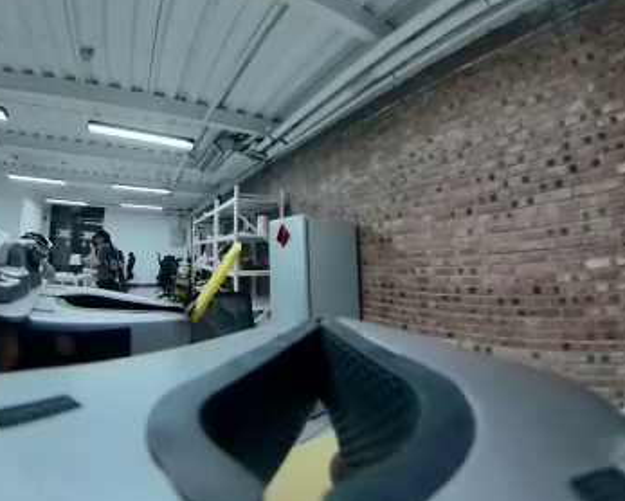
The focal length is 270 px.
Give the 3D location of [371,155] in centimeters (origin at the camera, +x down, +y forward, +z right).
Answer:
(-74.5, 205.0, 48.0)

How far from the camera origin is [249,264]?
3.348m

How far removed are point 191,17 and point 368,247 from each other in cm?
217.7

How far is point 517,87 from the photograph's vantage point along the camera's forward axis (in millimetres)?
1084

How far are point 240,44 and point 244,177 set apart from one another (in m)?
2.582

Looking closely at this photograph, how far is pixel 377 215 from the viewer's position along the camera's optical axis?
2047 mm

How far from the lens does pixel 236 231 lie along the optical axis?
2819 millimetres

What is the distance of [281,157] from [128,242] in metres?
3.452

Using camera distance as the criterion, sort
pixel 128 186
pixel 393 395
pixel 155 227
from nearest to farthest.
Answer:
pixel 393 395
pixel 128 186
pixel 155 227

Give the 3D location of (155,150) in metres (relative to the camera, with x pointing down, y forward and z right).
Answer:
(-1.432, 3.683, -2.448)

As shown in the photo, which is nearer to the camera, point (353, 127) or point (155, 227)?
point (353, 127)

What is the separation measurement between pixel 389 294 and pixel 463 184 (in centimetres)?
94.4

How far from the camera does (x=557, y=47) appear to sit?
0.845m

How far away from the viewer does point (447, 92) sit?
144.6 cm

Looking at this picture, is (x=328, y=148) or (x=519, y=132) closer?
(x=519, y=132)

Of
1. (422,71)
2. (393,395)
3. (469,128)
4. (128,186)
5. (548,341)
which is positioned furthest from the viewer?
(128,186)

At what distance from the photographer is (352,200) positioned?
2.278 m

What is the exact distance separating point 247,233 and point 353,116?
165.4 centimetres

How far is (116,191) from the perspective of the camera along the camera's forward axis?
4.323m

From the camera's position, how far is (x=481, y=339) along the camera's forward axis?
1.439 meters

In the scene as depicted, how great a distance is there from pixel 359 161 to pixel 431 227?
34.37 inches

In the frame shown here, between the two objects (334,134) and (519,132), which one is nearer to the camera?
(519,132)

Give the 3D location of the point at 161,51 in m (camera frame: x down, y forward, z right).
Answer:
(-1.534, 1.659, -1.271)
